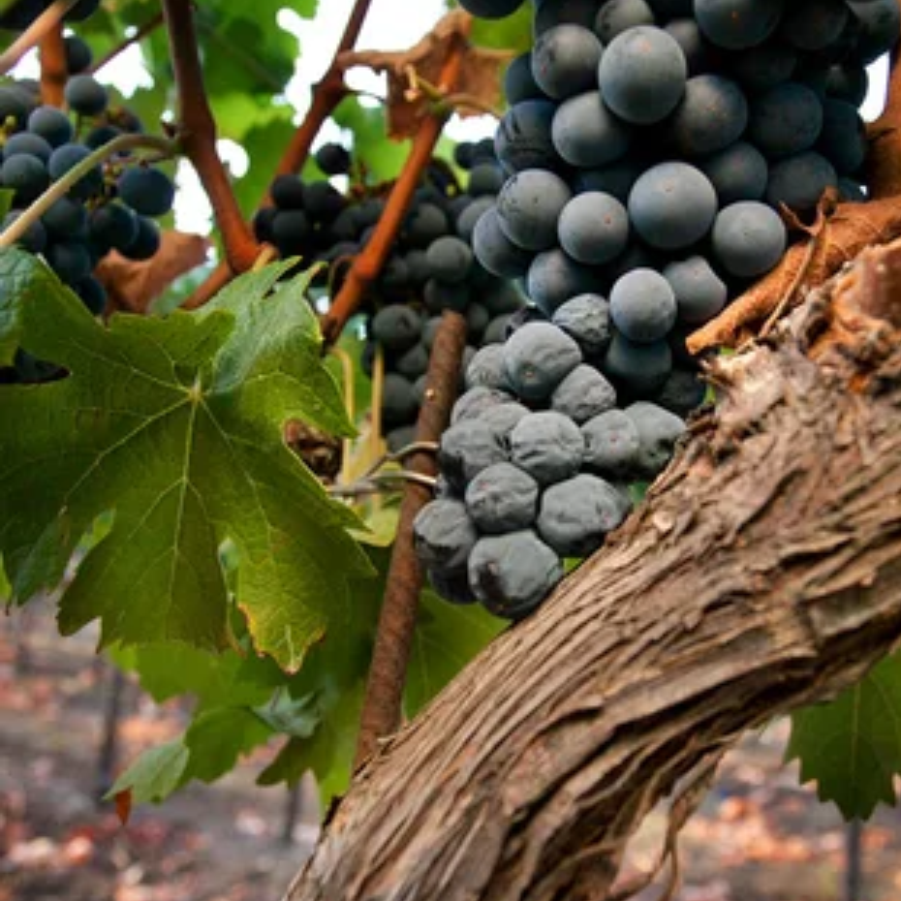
[request] Depth of the vine branch located at 405,556 from the viewer in m? No need to be exact. Answer in JSON.
[reply] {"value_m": 0.27}
[request] Of the two, the grape cluster located at 640,18 and the green grape leaf located at 876,730, which one is farther back? Answer in JSON.
[reply] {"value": "green grape leaf"}
[request] Which one is more distant from the lens: pixel 611,637 or pixel 649,233? Answer in JSON.
[reply] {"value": "pixel 649,233"}
[request] Distance between the vine branch located at 405,556 and the green grape leaf located at 876,730 please
Answer in m. No need to be exact. Answer in JSON.
[reply] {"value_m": 0.12}
[request] How far from the camera would you say pixel 486,847 is in m? No need to be exact. Answer in JSON.
[reply] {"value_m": 0.18}
